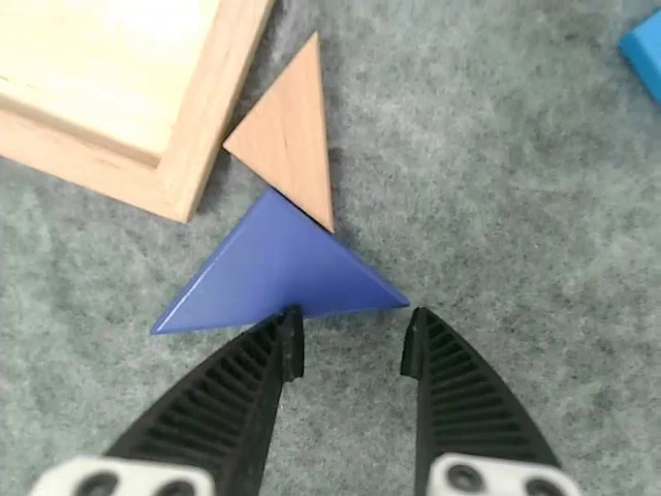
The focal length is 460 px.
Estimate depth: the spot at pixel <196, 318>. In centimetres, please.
11.3 cm.
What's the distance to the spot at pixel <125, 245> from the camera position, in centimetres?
12.0 cm.
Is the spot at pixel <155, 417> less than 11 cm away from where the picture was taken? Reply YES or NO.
YES.
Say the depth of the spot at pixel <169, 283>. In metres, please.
0.122 m.
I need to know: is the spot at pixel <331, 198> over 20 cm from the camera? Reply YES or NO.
NO.
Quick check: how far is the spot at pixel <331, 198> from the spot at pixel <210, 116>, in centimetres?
3.5 cm.
